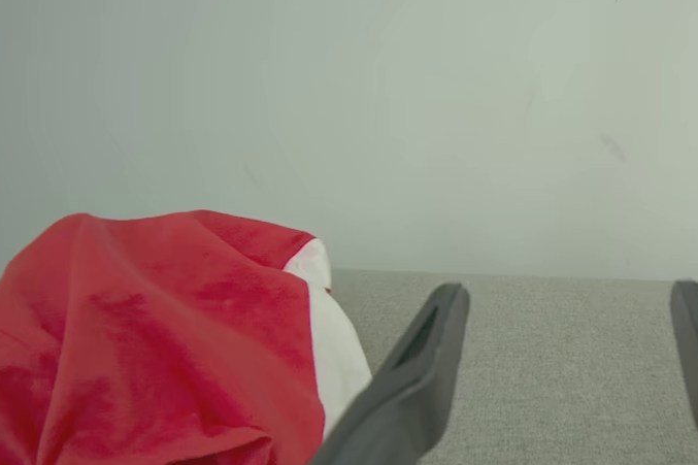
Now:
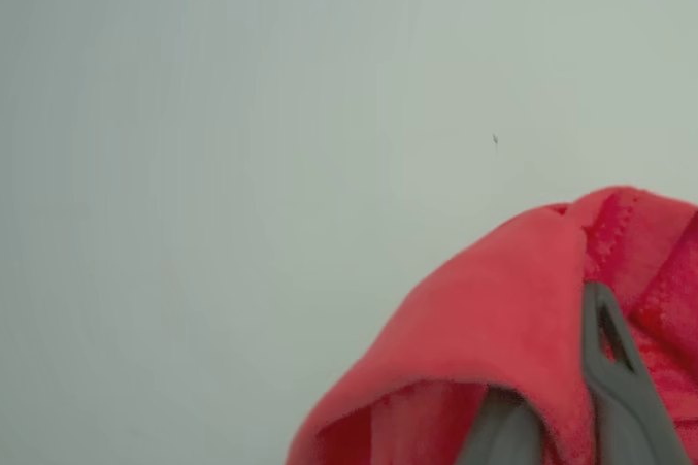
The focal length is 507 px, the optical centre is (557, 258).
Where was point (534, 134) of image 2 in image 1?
[640, 4]
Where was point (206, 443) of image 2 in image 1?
[288, 201]
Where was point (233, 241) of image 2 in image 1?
[366, 21]
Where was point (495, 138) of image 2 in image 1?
out of view
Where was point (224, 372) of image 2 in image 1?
[322, 139]
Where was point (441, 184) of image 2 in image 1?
[547, 25]
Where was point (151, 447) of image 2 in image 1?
[244, 188]
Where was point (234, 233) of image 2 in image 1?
[369, 14]
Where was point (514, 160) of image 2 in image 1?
[616, 23]
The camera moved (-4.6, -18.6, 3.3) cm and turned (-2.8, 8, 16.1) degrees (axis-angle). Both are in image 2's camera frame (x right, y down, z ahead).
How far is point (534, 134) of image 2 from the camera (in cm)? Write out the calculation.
Match in image 1: (640, 4)
Lens distortion: small
With the camera's turn undone = (640, 4) rotated by (2.8, -8, -16.1) degrees = (492, -30)
Parallax in y = -30 - 134 = -164 px
Pixels from centre = -30 - 258 = -288 px
Depth = (focal length * move down - pixels from centre * move ahead) / parallax = (507 * (-18.6) - (-288) * 3.3) / (-164) = (-9430.2 - (-950.4)) / (-164) = -8479.8 / (-164) = 51.7 cm
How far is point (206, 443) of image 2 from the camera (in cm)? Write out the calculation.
Match in image 1: (288, 201)
Lens distortion: too large to triangulate
Depth by eye: about 51.4 cm
